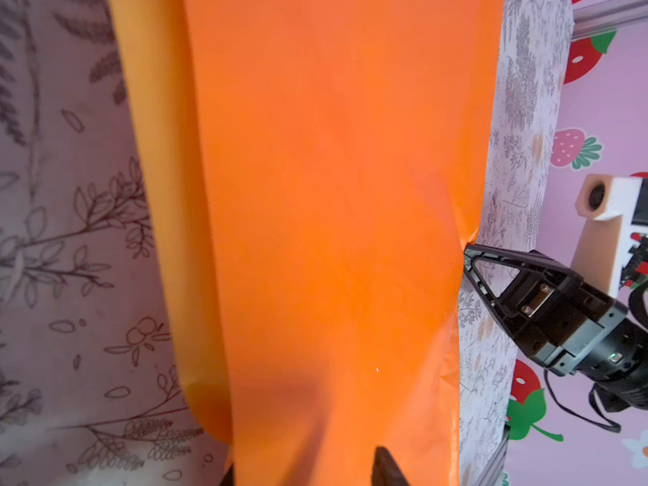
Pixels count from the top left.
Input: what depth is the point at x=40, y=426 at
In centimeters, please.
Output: Approximately 7.6 centimeters.
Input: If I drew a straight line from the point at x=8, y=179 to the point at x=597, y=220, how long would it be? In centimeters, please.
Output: Approximately 32.0 centimeters.
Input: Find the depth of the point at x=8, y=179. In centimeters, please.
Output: Approximately 7.0 centimeters.
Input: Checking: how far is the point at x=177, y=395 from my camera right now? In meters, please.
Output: Approximately 0.102 meters.
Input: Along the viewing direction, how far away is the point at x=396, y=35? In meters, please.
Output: Approximately 0.119 meters.
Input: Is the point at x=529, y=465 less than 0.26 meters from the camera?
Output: No.
